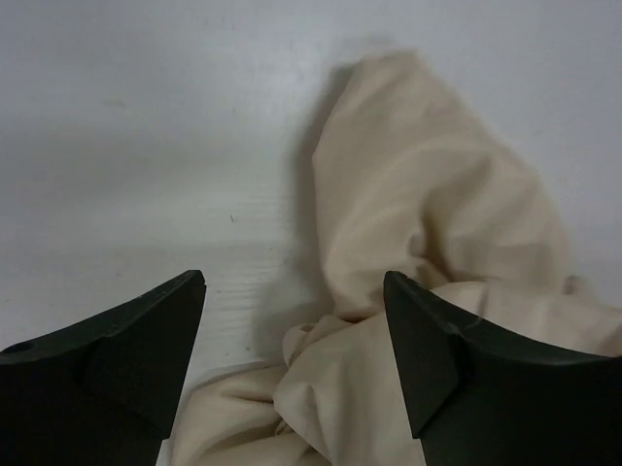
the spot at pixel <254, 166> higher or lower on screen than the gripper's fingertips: higher
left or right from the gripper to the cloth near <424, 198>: right
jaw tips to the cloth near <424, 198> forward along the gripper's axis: 0.072 m
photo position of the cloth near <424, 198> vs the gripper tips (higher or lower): higher
